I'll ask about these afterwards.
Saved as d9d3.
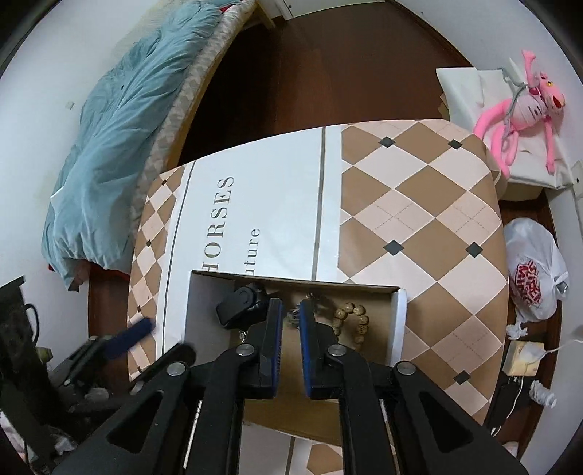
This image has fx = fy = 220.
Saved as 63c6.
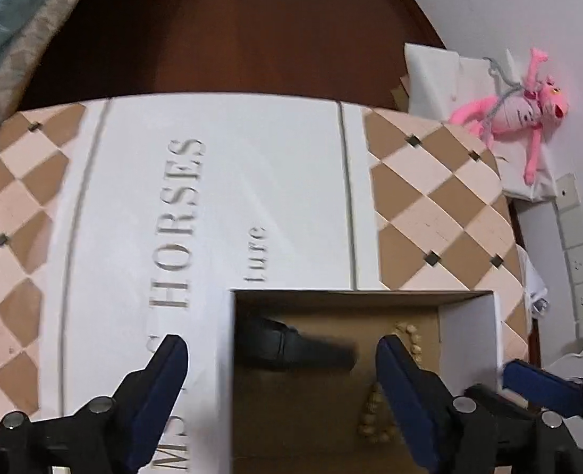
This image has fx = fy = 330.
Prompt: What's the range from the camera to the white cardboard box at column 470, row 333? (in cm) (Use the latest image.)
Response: 20.6 cm

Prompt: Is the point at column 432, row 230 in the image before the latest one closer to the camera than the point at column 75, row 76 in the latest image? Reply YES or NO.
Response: YES

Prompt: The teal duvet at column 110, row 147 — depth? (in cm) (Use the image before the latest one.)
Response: 34.0 cm

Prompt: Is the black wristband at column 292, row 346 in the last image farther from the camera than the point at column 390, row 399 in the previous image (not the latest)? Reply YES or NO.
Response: YES

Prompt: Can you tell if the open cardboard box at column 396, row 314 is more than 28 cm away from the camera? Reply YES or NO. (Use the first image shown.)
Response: NO

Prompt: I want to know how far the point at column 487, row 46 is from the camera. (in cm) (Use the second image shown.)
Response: 74.8 cm

